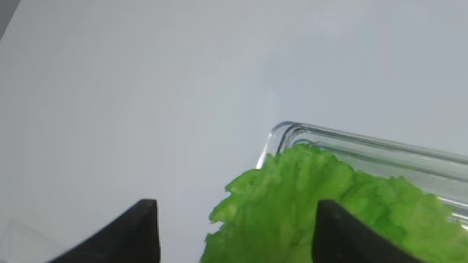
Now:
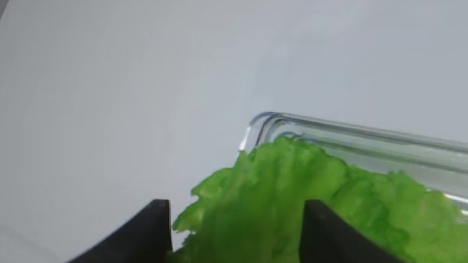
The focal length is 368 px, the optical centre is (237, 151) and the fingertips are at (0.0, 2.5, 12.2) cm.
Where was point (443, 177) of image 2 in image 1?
[437, 183]
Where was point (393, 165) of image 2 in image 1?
[395, 171]
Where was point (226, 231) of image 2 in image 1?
[254, 223]
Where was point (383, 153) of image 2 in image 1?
[386, 160]
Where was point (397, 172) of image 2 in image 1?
[397, 177]
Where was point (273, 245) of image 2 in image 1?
[291, 238]
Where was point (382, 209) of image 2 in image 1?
[384, 209]
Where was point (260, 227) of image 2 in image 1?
[281, 221]
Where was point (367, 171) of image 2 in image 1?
[371, 175]
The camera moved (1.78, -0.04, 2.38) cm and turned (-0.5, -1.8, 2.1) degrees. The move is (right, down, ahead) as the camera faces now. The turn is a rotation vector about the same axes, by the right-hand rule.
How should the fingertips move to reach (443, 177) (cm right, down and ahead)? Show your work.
Match in image 1: (437, 183)
Lens distortion: small
With the camera's turn undone = (437, 183) rotated by (0.5, 1.8, -2.1) degrees = (453, 173)
Shift in x = 453 - 443 = 10 px
Pixels from centre = 453 - 237 = 216 px
Depth = (focal length × move right - pixels from centre × move ahead) / shift = (368 × 1.78 - 216 × 2.38) / 10 = (655.04 - 514.08) / 10 = 140.96 / 10 = 14.1 cm
Right of the camera = (x - centre x) × depth / focal length = (443 - 237) × 14.1 / 368 = 7.9 cm
Down from the camera = (y - centre y) × depth / focal length = (177 - 151) × 14.1 / 368 = 1.0 cm
From the fingertips = (right, down, depth) - fingertips = (7.9, 1.0, 14.1) - (0.0, 2.5, 12.2) = (7.9, -1.5, 1.9) cm
Is that point where the fingertips would close? no
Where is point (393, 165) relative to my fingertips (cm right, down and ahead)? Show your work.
Match in image 1: (395, 171)
Lens distortion: small
With the camera's turn undone = (395, 171) rotated by (0.5, 1.8, -2.1) degrees = (409, 162)
Shift in x = 409 - 393 = 16 px
Pixels from centre = 409 - 237 = 172 px
Depth = (focal length × move right - pixels from centre × move ahead) / shift = (368 × 1.78 - 172 × 2.38) / 16 = (655.04 - 409.36) / 16 = 245.68 / 16 = 15.4 cm
Right of the camera = (x - centre x) × depth / focal length = (393 - 237) × 15.4 / 368 = 6.5 cm
Down from the camera = (y - centre y) × depth / focal length = (165 - 151) × 15.4 / 368 = 0.6 cm
From the fingertips = (right, down, depth) - fingertips = (6.5, 0.6, 15.4) - (0.0, 2.5, 12.2) = (6.5, -1.9, 3.2) cm
Is that point where the fingertips would close? no
